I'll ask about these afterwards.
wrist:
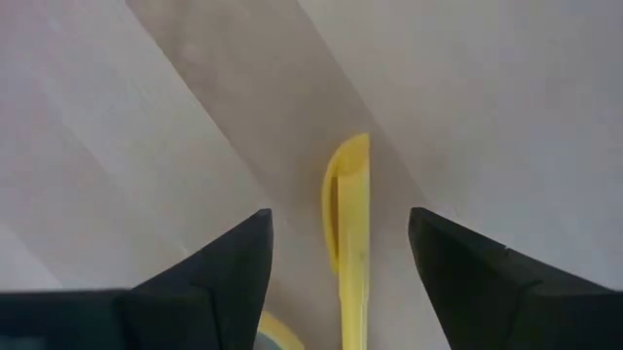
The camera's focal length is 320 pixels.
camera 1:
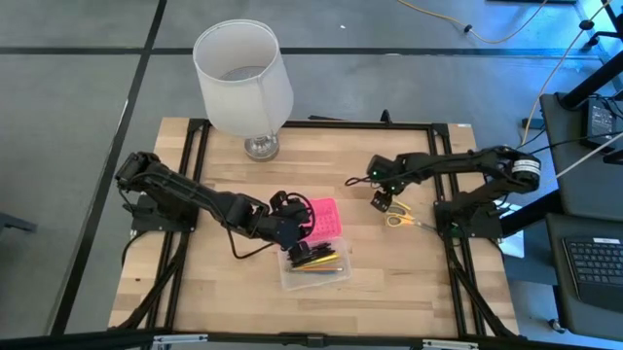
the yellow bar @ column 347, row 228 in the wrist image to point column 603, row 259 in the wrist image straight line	105 millimeters
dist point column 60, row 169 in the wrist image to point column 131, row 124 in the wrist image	34 millimeters
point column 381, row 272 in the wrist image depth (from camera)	127 millimeters
